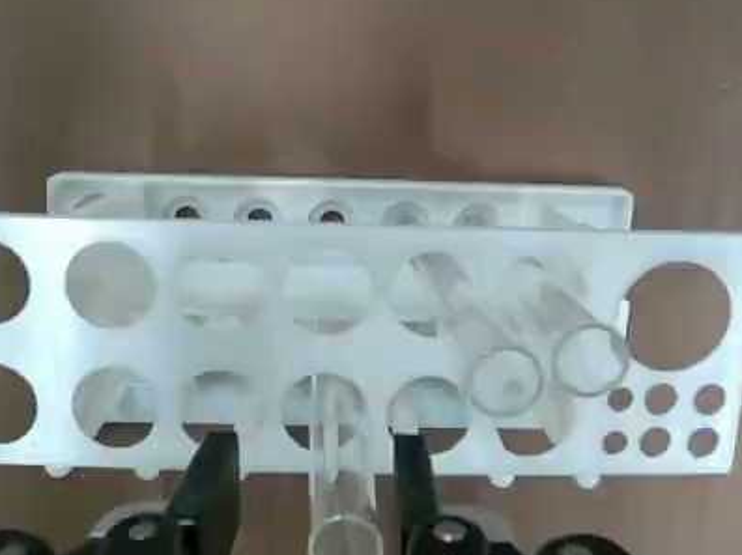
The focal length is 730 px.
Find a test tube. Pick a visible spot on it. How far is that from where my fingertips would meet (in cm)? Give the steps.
Where the fingertips would meet: at (318, 471), depth ~ 15.6 cm
Test tube: at (342, 539), depth ~ 14.3 cm
Forward = object depth - fingertip depth = 14.3 - 15.6 = -1.3 cm
Right of the fingertips ~ 0.6 cm
Down from the fingertips ~ 0.9 cm
Straight-line distance = sqrt(forward**2 + right**2 + down**2) = sqrt((-1.3)**2 + 0.6**2 + 0.9**2) = 1.7 cm
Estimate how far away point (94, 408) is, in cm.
20.3
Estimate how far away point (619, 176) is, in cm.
28.2
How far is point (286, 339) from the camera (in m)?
0.191
